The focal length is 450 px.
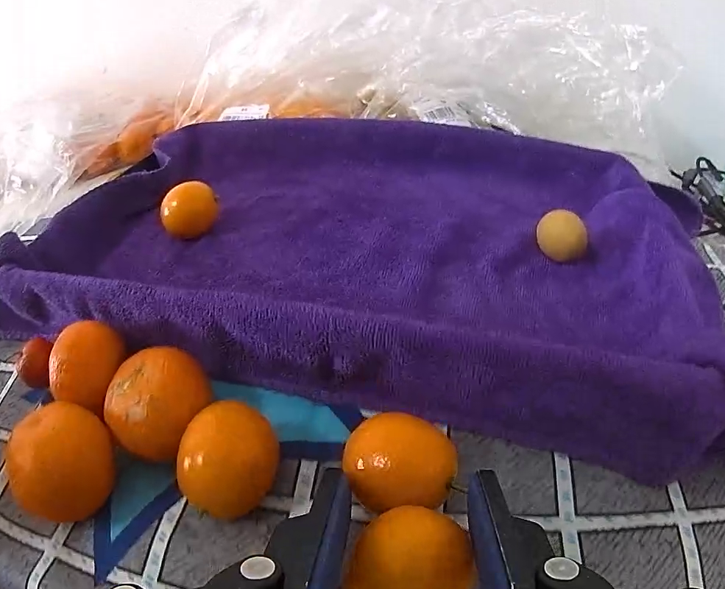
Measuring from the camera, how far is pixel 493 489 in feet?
0.316

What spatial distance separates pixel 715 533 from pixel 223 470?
16.0 centimetres

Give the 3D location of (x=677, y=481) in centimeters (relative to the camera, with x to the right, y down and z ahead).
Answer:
(11.0, 6.2, 12.0)

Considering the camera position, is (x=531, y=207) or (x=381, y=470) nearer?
(x=381, y=470)

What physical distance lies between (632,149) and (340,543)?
0.389 meters

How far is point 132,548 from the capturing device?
0.115 meters

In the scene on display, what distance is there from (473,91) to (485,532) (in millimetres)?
328

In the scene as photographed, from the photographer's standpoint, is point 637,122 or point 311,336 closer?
point 311,336

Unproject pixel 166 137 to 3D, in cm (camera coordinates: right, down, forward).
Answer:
(-15.2, -12.6, 31.6)

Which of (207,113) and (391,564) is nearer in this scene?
(391,564)

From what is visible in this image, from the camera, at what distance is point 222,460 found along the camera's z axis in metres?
0.118

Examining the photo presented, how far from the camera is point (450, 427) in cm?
14.7

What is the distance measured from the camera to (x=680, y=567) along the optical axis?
0.095 meters

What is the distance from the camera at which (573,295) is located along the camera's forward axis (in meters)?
0.194

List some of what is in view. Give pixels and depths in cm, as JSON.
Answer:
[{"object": "checked cloth", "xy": [659, 566], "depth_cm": 9.7}, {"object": "small yellow-brown fruit", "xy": [561, 235], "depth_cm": 20.7}, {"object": "purple towel", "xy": [401, 279], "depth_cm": 20.5}]

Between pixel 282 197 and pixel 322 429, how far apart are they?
0.570ft

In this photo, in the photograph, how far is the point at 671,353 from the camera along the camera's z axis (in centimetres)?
13.1

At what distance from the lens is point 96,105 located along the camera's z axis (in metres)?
0.376
